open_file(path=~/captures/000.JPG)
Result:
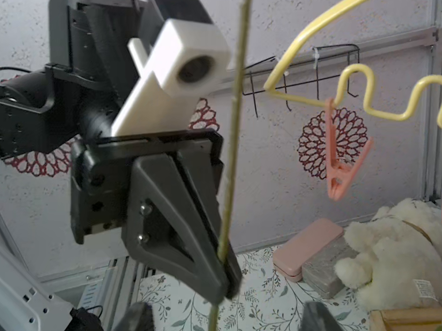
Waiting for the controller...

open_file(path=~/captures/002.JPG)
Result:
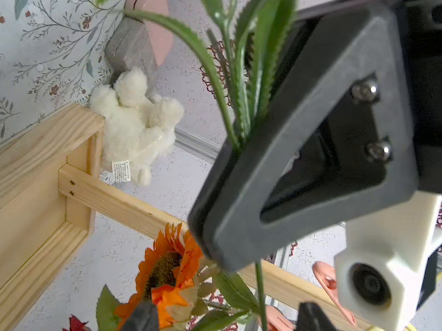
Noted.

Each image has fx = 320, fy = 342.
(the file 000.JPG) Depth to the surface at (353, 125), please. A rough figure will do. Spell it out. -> seventy-two centimetres
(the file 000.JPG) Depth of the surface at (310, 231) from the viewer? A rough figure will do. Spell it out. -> seventy centimetres
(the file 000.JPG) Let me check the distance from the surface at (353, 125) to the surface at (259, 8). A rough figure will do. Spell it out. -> thirty-three centimetres
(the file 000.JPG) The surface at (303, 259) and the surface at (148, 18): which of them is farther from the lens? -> the surface at (303, 259)
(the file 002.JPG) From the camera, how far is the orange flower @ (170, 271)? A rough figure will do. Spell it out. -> twenty-six centimetres
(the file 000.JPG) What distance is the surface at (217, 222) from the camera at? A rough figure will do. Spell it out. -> seventeen centimetres
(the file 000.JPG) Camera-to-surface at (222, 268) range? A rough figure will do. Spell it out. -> sixteen centimetres
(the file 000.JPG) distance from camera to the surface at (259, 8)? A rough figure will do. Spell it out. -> sixty centimetres
